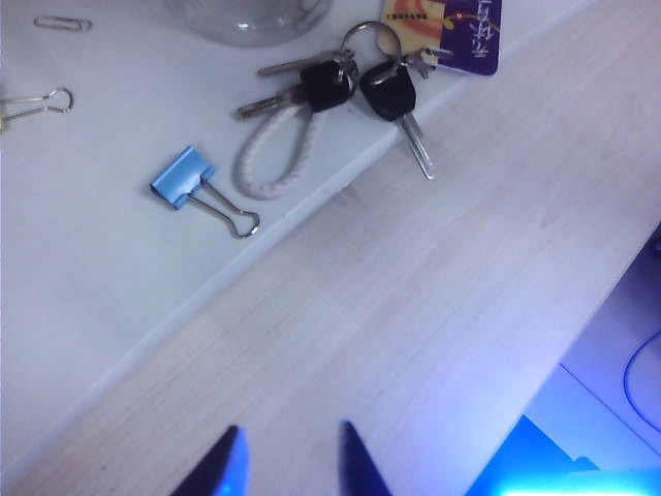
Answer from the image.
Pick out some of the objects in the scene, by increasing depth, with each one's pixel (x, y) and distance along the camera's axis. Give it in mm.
blue binder clip: [177, 184], 206 mm
silver paper clip: [67, 93], 223 mm
bunch of keys: [328, 80], 229 mm
silver paper clip: [76, 25], 236 mm
clear glass jar: [238, 23], 248 mm
purple card: [470, 38], 262 mm

